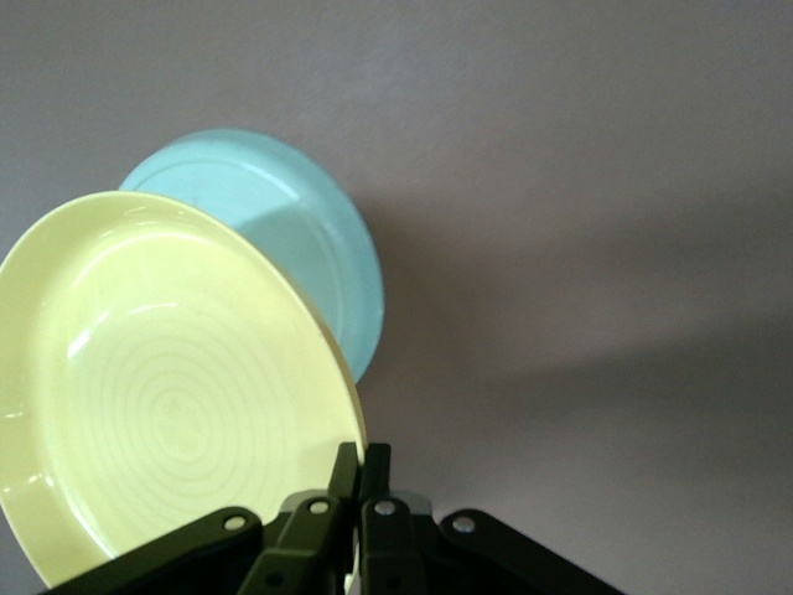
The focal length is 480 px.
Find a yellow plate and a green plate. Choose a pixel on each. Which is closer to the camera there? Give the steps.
Yellow plate: pixel (160, 383), depth ≈ 19.9 cm
Green plate: pixel (278, 237), depth ≈ 25.2 cm
Comparison: 19.9 < 25.2
Closer to the camera: yellow plate
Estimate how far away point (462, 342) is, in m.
0.259
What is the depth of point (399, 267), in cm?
25.7
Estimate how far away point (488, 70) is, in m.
0.220
